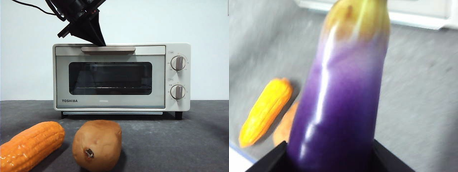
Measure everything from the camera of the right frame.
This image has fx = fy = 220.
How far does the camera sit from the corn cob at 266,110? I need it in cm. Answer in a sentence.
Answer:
The z-distance from the camera to the corn cob at 266,110 is 38.9cm.
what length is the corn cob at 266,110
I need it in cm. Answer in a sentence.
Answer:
From one end to the other, the corn cob at 266,110 is roughly 14.3cm.
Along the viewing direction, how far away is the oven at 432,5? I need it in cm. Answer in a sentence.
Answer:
Looking through the camera, the oven at 432,5 is about 30.8cm away.
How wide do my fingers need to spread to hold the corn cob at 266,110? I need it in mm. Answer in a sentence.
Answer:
Edge to edge, the corn cob at 266,110 spans 44mm.
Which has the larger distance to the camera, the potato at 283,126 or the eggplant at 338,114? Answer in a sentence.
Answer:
Ranking the potato at 283,126 and the eggplant at 338,114 by depth, the farther comes out as the potato.
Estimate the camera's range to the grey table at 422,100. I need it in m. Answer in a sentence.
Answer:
The z-distance from the camera to the grey table at 422,100 is 0.327m.
